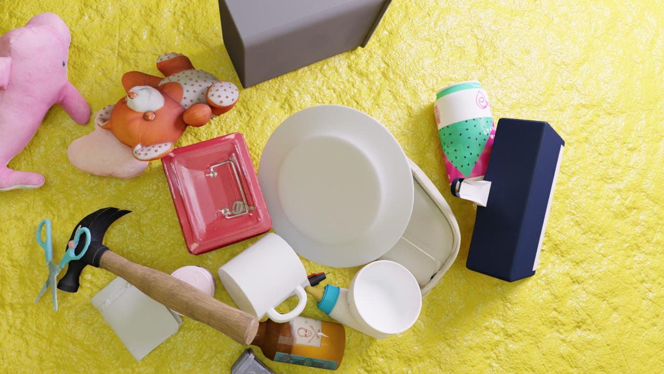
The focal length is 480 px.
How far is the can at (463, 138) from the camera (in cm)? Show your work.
Opposite edges: (456, 83), (476, 177)
Physical span ~ 15.8 cm
Apparent span = sqrt((476 - 456)**2 + (177 - 83)**2) = 96 px
Depth = focal length * physical span / apparent span = 480 * 15.8 / 96 = 79.0 cm
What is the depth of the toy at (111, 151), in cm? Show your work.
Opposite edges: (96, 114), (145, 169)
Physical span ~ 10.7 cm
Apparent span = sqrt((145 - 96)**2 + (169 - 114)**2) = 74 px
Depth = focal length * physical span / apparent span = 480 * 10.7 / 74 = 69.4 cm
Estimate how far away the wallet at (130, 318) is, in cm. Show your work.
Opposite edges: (111, 280), (160, 344)
Physical span ~ 11.4 cm
Apparent span = sqrt((160 - 111)**2 + (344 - 280)**2) = 81 px
Depth = focal length * physical span / apparent span = 480 * 11.4 / 81 = 67.6 cm
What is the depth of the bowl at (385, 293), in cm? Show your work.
Opposite edges: (385, 260), (385, 334)
Physical span ~ 10.8 cm
Apparent span = 334 - 260 = 74 px
Depth = focal length * physical span / apparent span = 480 * 10.8 / 74 = 70.1 cm
